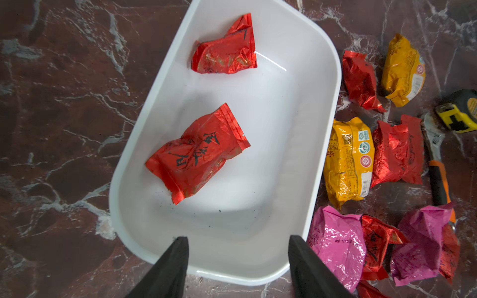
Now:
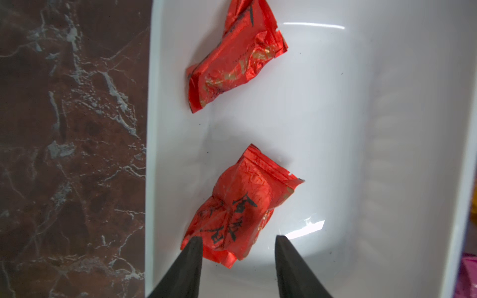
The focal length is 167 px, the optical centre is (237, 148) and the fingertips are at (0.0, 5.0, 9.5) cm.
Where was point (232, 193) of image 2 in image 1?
[205, 129]
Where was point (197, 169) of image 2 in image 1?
[173, 116]
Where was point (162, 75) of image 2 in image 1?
[187, 31]
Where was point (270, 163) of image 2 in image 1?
[233, 122]
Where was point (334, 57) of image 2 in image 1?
[279, 85]
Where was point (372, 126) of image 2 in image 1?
[292, 129]
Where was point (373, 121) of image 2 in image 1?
[293, 127]
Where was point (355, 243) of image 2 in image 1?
[271, 203]
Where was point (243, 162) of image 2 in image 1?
[217, 112]
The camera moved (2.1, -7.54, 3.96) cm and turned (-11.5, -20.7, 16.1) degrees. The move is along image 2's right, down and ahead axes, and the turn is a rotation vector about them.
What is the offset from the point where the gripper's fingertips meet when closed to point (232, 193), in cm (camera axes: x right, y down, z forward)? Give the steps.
Match in image 1: (205, 129)
Lens distortion: small
Corrected for the turn = (205, 129) rotated by (11.5, 20.7, -16.1) degrees = (256, 96)
Disparity in y = 96 - 193 = -97 px
Pixels from centre = 96 - 148 = -52 px
Depth = (focal length * move down - pixels from centre * move ahead) / disparity = (167 * (-7.54) - (-52) * 3.96) / (-97) = (-1259.18 - (-205.92)) / (-97) = -1053.26 / (-97) = 10.9 cm
Right of the camera = (x - centre x) * depth / focal length = (232 - 237) * 10.9 / 167 = -0.3 cm
Down from the camera = (y - centre y) * depth / focal length = (193 - 148) * 10.9 / 167 = 2.9 cm
Offset = (right, down, depth) - fingertips = (-0.3, 2.9, 10.9) - (0.0, 5.0, 9.5) = (-0.3, -2.1, 1.4) cm
Would the fingertips close on that exact spot? no
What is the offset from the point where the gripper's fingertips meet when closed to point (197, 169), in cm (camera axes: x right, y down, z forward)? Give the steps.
Match in image 1: (173, 116)
Lens distortion: small
Corrected for the turn = (173, 116) rotated by (11.5, 20.7, -16.1) degrees = (223, 94)
Disparity in y = 94 - 169 = -75 px
Pixels from centre = 94 - 148 = -54 px
Depth = (focal length * move down - pixels from centre * move ahead) / disparity = (167 * (-7.54) - (-54) * 3.96) / (-75) = (-1259.18 - (-213.84)) / (-75) = -1045.34 / (-75) = 13.9 cm
Right of the camera = (x - centre x) * depth / focal length = (197 - 237) * 13.9 / 167 = -3.3 cm
Down from the camera = (y - centre y) * depth / focal length = (169 - 148) * 13.9 / 167 = 1.7 cm
Offset = (right, down, depth) - fingertips = (-3.3, 1.7, 13.9) - (0.0, 5.0, 9.5) = (-3.3, -3.3, 4.4) cm
Would the fingertips close on that exact spot? no
